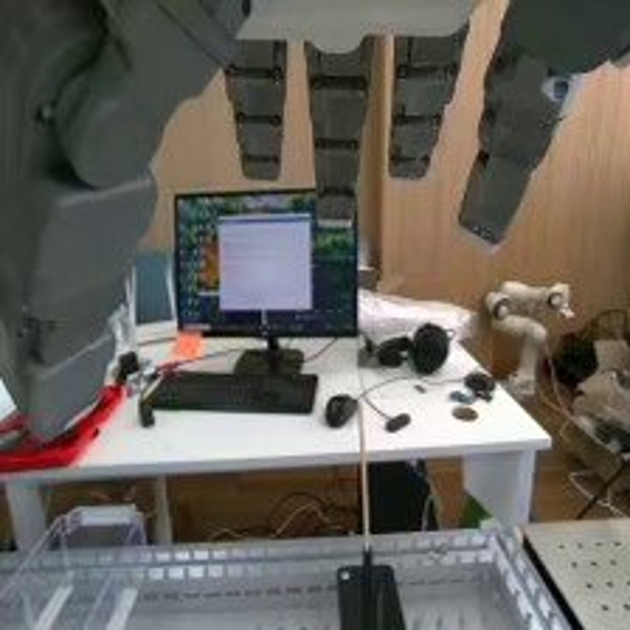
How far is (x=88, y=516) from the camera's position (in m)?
0.48

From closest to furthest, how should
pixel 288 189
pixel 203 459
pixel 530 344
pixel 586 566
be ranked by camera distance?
pixel 586 566, pixel 203 459, pixel 288 189, pixel 530 344

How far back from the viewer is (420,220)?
8.690 feet

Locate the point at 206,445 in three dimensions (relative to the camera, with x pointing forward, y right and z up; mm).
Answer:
(839, -245, -217)

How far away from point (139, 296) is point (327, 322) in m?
1.83

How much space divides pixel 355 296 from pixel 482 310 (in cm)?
202.0

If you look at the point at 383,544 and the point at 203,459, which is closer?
the point at 383,544

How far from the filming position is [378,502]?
48.11 inches

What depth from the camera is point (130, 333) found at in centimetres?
129.9

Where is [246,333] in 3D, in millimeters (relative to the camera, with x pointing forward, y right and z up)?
(1151, -217, -44)

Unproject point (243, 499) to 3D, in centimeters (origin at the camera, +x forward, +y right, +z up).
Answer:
(191.4, -37.7, -69.7)

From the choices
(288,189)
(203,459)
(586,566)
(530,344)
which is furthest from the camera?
(530,344)

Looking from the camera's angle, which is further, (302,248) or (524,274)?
(524,274)

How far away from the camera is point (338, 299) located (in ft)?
3.65

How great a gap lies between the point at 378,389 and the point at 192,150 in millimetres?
2189

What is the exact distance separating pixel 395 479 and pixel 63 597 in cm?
93.5

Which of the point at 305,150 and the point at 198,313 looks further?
the point at 305,150

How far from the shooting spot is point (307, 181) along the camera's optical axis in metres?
2.75

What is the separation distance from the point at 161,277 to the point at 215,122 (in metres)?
0.89

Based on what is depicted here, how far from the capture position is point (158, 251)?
99.30 inches

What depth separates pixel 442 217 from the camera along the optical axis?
2664 millimetres

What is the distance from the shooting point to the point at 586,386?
2.24m

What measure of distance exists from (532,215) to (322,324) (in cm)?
234.6
